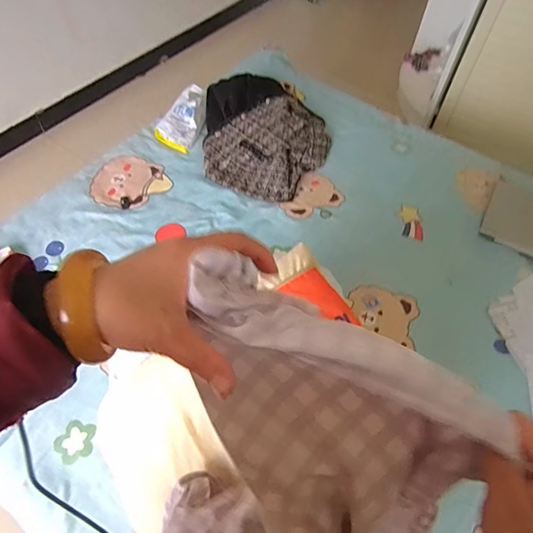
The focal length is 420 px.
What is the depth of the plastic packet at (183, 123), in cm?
130.5
